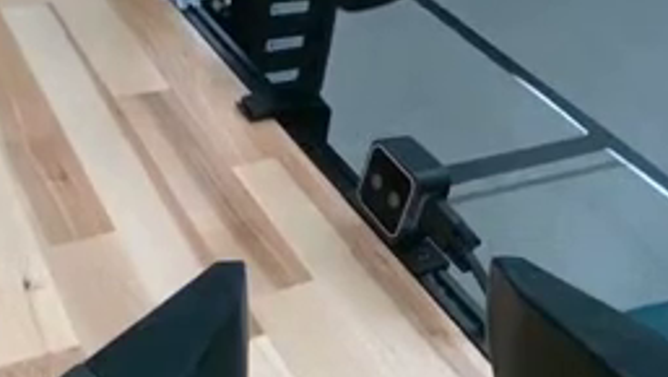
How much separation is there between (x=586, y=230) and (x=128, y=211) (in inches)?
66.44

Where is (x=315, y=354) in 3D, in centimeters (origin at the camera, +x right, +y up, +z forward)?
(-1.0, -8.3, 42.6)

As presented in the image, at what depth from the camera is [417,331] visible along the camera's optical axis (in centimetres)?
45.1

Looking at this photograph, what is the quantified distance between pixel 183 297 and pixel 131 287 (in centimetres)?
36.4

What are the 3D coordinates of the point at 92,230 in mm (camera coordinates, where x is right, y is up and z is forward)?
(-136, -23, 471)

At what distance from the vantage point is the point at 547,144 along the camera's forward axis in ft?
7.521

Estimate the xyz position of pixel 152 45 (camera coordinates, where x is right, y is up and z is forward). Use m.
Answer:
(-0.143, 0.112, 0.651)

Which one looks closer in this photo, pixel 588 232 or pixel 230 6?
pixel 230 6

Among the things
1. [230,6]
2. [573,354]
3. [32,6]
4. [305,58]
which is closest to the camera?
[573,354]

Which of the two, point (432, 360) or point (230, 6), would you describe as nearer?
point (432, 360)

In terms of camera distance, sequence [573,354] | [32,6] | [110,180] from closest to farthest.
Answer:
[573,354] < [110,180] < [32,6]

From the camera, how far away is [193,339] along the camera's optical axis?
8.0 cm

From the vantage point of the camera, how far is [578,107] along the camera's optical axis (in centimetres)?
246.8

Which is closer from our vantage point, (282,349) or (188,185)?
(282,349)

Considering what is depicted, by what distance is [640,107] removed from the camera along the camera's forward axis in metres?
2.525

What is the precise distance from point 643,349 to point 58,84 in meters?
0.563

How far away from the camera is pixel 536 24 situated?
113.57 inches

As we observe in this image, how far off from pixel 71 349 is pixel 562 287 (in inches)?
13.73

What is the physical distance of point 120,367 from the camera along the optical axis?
7.4 centimetres

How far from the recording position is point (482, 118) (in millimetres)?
2352

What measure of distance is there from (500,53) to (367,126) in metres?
0.660

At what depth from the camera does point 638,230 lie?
6.733 ft

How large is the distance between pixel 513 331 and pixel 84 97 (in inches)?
20.65
